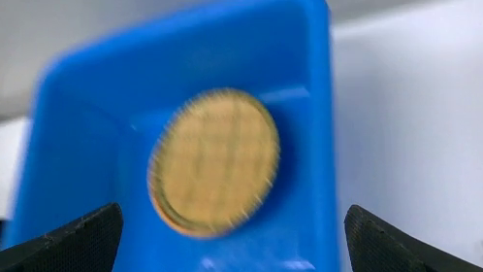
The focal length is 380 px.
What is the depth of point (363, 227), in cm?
12.6
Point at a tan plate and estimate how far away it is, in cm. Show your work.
Pixel: (215, 156)
Opposite edges: (174, 228), (255, 99)
Apparent span = √((255 - 174)² + (228 - 99)²) = 152 px
Actual span ≈ 18.6 cm
Depth = focal length × actual span / apparent span = 380 × 18.6 / 152 = 46.5 cm
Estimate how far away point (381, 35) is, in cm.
46.3
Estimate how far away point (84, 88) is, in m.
0.50
